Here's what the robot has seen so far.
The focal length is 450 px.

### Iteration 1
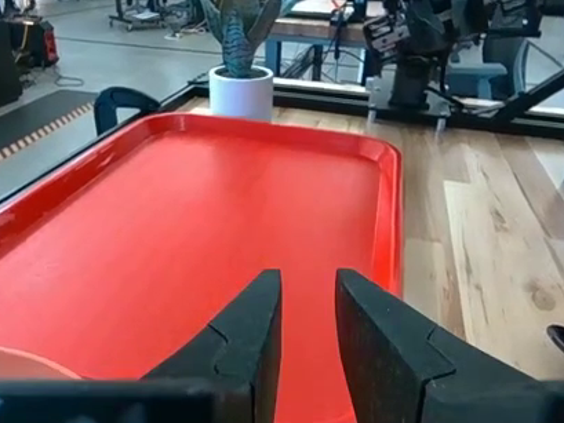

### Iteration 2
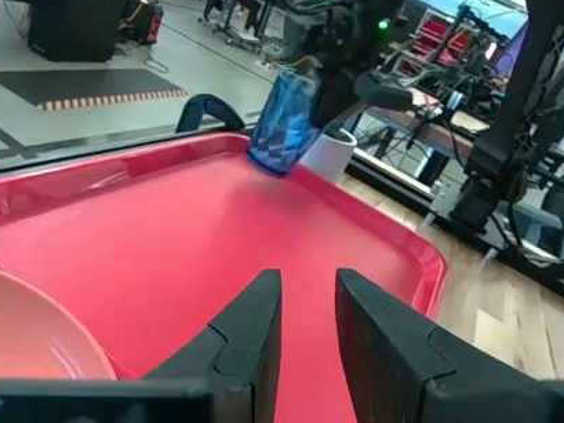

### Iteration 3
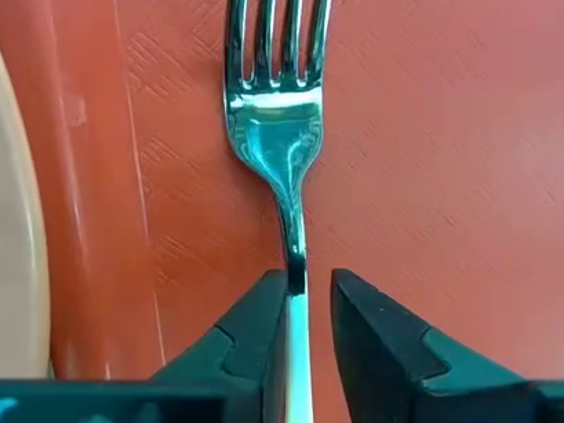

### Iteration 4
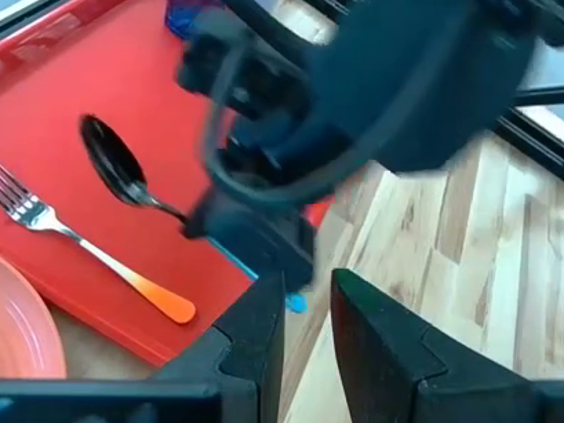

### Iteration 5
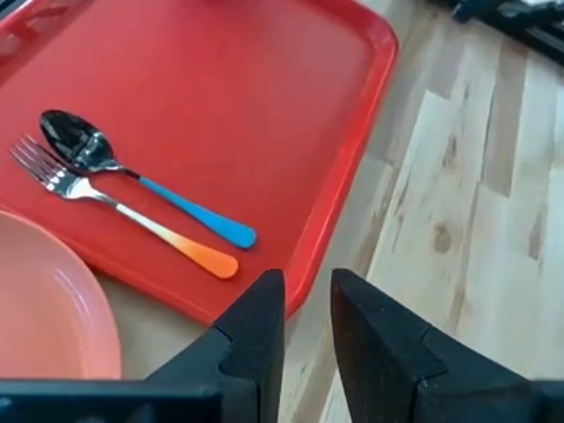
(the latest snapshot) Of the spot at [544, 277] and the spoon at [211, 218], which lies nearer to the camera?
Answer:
the spoon at [211, 218]
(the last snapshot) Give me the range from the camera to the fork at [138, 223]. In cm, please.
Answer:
~37.0 centimeters
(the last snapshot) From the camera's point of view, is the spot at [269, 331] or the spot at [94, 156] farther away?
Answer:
the spot at [94, 156]
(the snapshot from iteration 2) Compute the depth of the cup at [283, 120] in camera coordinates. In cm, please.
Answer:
~54.1 centimeters
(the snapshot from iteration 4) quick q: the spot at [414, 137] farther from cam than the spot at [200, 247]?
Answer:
nope
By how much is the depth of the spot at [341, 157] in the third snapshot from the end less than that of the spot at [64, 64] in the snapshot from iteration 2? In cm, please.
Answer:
309.5 centimeters
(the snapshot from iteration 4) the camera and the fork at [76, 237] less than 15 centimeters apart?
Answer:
nope
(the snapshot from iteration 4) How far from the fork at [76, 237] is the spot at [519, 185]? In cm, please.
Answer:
~63.8 centimeters
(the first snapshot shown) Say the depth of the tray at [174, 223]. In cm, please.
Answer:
~43.0 centimeters
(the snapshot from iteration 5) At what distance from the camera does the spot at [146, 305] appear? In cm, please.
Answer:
~34.3 centimeters
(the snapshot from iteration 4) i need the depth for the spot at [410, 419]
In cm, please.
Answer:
~6.2 centimeters
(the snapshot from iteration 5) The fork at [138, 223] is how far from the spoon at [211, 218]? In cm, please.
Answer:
~6.2 centimeters
